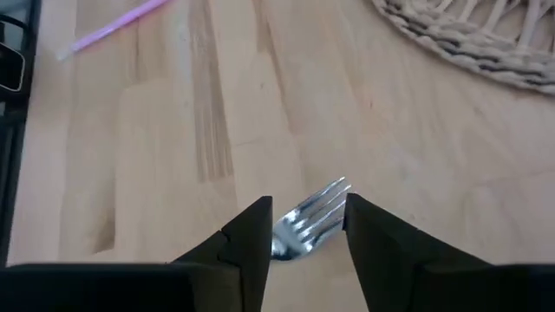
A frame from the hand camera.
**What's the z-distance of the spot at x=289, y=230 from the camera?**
From where the picture was taken, the spot at x=289, y=230 is about 17.5 cm away.

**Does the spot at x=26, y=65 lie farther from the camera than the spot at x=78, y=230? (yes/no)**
yes

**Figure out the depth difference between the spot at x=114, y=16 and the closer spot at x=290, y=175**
Measured from the camera, the spot at x=114, y=16 sits behind the spot at x=290, y=175 by 8.3 cm.

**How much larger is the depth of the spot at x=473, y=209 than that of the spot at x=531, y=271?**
Along the optical axis, the spot at x=473, y=209 is offset behind the spot at x=531, y=271 by 12.4 cm.

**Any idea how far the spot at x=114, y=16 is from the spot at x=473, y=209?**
A straight line from the spot at x=114, y=16 to the spot at x=473, y=209 would be 33.8 cm long.

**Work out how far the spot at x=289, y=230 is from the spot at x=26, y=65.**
The vector from the spot at x=289, y=230 to the spot at x=26, y=65 has a length of 29.1 cm.

